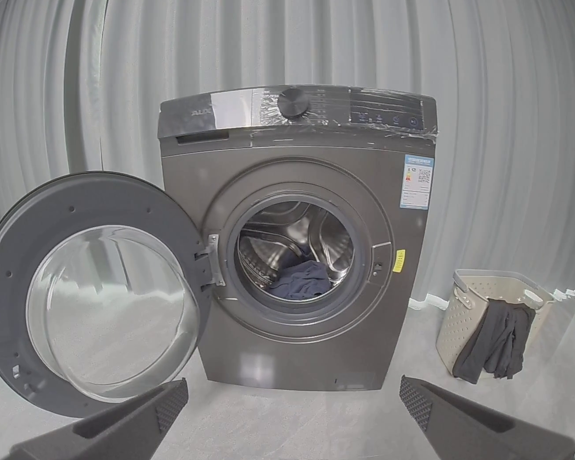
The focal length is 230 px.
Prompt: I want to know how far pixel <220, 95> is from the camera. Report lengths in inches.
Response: about 17.0 inches

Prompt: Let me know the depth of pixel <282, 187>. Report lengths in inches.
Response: about 18.9 inches

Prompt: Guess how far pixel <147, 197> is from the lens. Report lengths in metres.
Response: about 0.360 metres

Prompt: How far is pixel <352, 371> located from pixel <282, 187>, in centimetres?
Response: about 54.8 centimetres

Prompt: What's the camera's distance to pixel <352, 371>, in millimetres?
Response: about 580 millimetres

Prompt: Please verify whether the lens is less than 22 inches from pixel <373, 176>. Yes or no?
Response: yes

